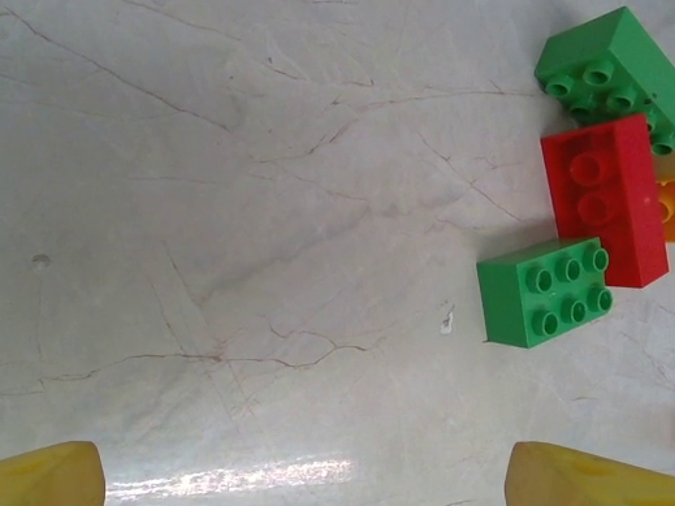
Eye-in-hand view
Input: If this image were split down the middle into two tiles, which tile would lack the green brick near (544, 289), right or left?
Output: Left
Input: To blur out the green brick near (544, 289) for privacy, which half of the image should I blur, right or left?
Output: Right
